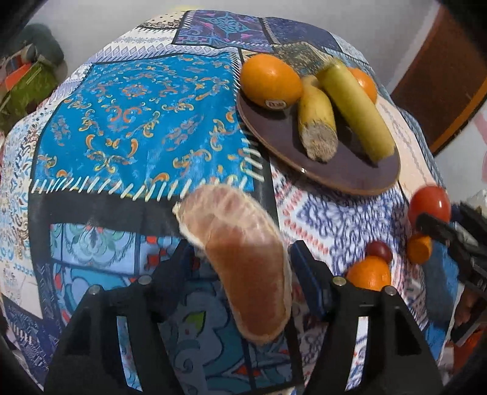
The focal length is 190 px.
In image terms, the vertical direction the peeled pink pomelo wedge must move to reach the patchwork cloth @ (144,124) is up.
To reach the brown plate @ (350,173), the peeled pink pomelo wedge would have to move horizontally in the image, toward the right.
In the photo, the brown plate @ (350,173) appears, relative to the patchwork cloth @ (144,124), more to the right.
